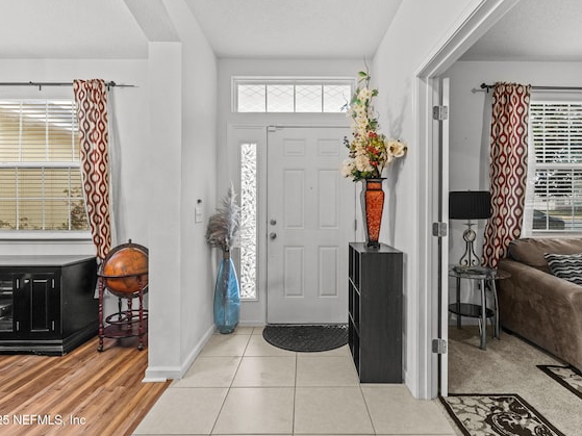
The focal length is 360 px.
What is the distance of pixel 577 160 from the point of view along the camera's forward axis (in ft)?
12.5

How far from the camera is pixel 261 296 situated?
3.89 metres

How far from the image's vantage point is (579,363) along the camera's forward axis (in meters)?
2.61

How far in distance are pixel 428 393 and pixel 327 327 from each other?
154cm

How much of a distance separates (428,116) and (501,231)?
6.68 feet

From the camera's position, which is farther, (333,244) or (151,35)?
(333,244)

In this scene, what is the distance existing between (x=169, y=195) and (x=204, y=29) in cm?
161

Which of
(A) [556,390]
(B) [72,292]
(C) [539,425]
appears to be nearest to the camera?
(C) [539,425]

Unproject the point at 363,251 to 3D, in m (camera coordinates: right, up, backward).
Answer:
(0.55, -0.25, -2.66)

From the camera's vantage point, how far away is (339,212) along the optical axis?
12.7 ft

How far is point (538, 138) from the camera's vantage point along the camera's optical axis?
3.83 m

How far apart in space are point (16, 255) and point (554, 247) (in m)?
5.50

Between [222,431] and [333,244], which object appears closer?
[222,431]

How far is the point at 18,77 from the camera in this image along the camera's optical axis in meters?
3.87

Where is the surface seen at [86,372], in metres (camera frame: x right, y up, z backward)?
(-1.60, -1.21, -2.88)

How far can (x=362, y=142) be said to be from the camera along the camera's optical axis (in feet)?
8.89

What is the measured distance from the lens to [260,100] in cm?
394

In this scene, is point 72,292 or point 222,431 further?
point 72,292

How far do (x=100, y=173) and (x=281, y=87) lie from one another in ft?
6.86

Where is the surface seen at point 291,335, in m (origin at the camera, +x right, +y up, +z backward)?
(0.00, -1.17, -3.57)

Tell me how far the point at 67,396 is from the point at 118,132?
2528mm

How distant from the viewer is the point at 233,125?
12.7 feet

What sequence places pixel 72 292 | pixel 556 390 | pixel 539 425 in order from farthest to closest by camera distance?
pixel 72 292
pixel 556 390
pixel 539 425
